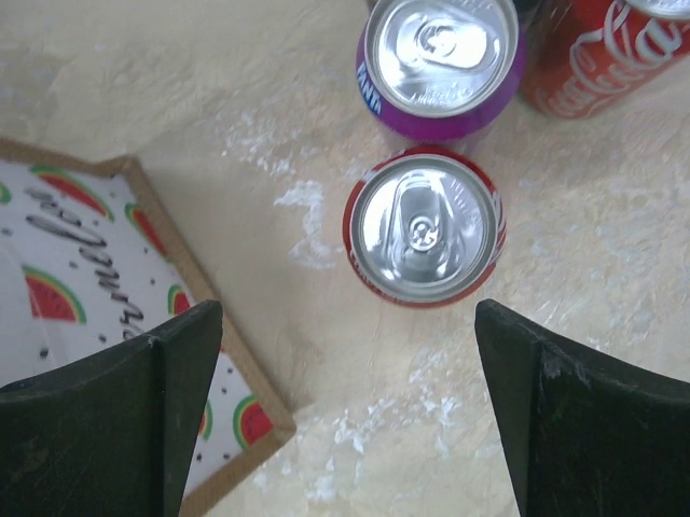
the surface at (135, 449) distance to camera	90 millimetres.
the surface at (154, 350) depth	100 millimetres.
viewer distance to the surface at (578, 259)	255 millimetres.
